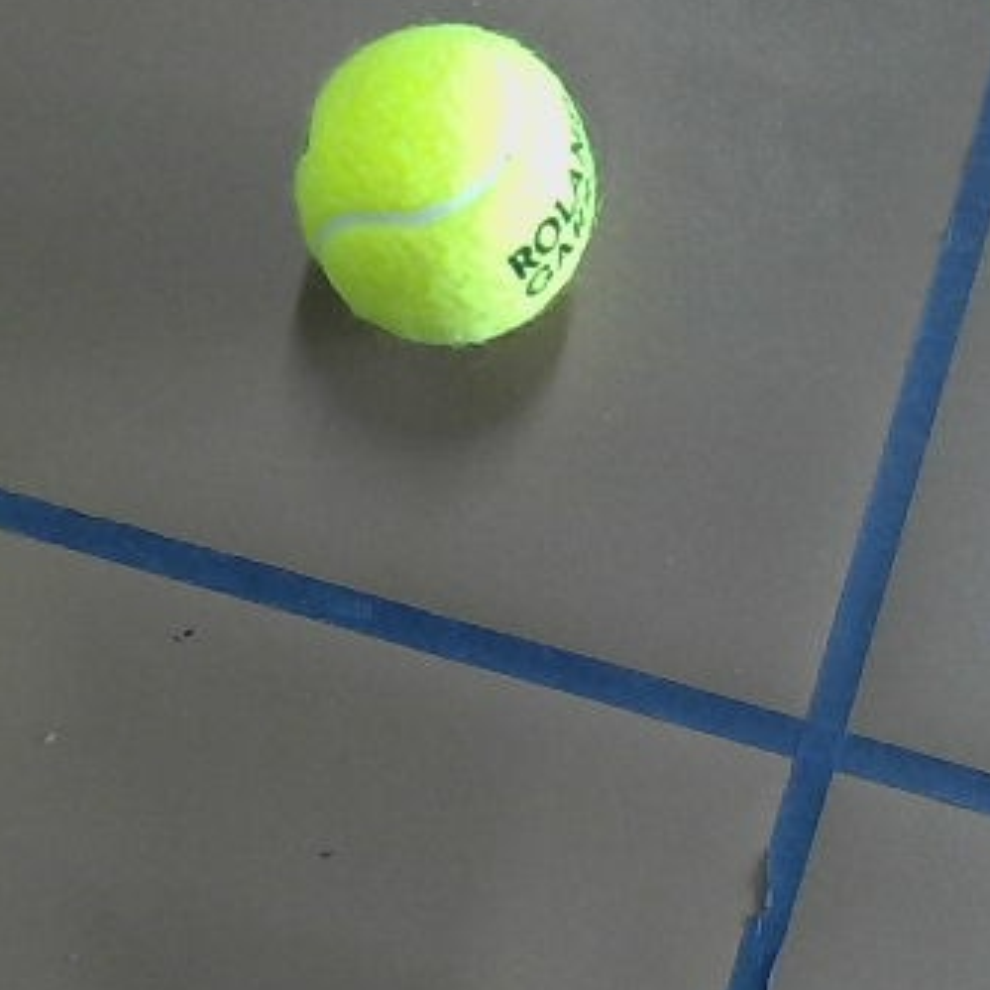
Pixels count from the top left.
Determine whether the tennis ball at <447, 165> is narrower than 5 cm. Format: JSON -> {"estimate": false}
